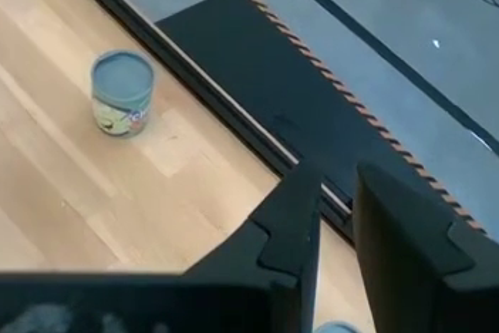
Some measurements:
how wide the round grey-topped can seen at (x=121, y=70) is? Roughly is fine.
Approximately 6 centimetres.
